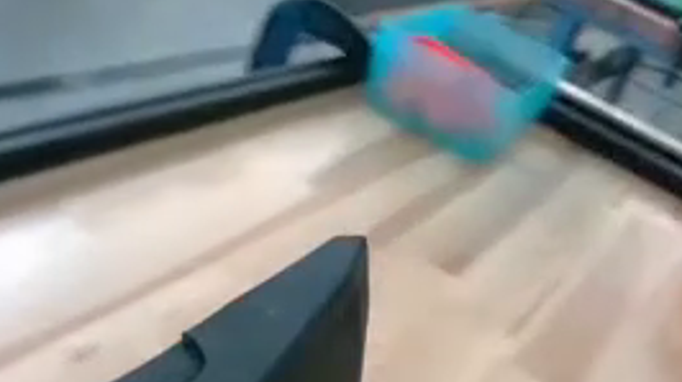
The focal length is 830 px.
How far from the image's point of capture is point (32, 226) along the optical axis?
0.398m

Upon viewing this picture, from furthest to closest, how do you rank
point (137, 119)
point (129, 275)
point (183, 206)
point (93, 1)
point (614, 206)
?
point (93, 1) → point (614, 206) → point (137, 119) → point (183, 206) → point (129, 275)

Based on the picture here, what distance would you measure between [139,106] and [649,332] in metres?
0.333

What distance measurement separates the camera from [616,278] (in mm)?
542

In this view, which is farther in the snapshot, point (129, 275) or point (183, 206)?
point (183, 206)

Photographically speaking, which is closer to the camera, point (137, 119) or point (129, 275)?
point (129, 275)

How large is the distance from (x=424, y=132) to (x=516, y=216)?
111 millimetres

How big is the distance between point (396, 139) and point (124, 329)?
305mm

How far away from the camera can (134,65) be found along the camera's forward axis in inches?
115.61

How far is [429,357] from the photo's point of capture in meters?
0.404

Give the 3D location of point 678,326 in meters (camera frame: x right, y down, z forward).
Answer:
(0.215, 0.087, 0.509)

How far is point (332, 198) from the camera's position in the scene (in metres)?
0.512

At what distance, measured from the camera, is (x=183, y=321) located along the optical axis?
0.375 metres

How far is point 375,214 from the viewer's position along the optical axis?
0.510 m

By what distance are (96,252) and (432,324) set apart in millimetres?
164

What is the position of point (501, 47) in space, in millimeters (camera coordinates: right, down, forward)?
(155, -138, 780)

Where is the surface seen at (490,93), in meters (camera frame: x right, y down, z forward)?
(0.113, -0.073, 0.613)

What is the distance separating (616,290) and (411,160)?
0.170 metres

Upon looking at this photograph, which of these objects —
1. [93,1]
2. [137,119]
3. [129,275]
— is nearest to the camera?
[129,275]

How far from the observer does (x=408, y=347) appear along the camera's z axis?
407 mm

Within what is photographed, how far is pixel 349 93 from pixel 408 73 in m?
0.058

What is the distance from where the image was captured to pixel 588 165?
2.367ft
